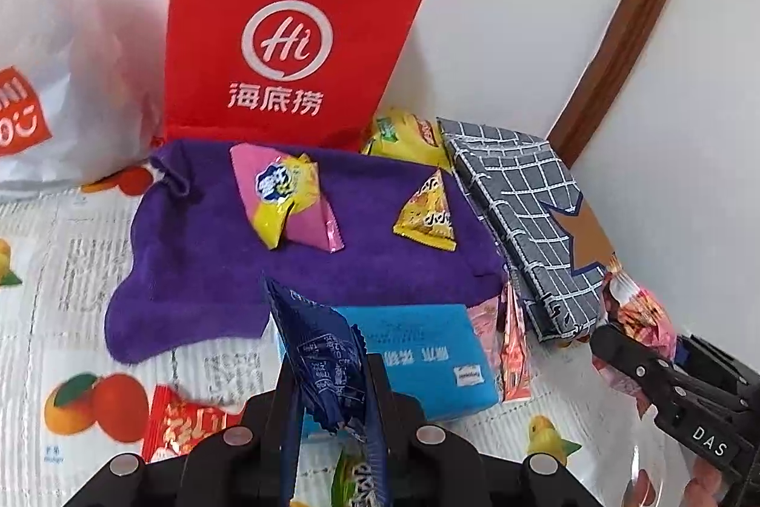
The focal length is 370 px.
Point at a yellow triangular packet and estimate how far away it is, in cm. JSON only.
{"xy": [429, 212], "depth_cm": 38.4}
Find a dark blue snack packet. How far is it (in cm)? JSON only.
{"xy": [323, 352], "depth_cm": 11.6}
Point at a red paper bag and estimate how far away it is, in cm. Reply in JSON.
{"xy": [290, 30], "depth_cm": 28.9}
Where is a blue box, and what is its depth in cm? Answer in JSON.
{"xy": [423, 352], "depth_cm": 24.1}
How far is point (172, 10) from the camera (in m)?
0.243
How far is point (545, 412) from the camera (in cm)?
30.5
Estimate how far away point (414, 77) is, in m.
0.486
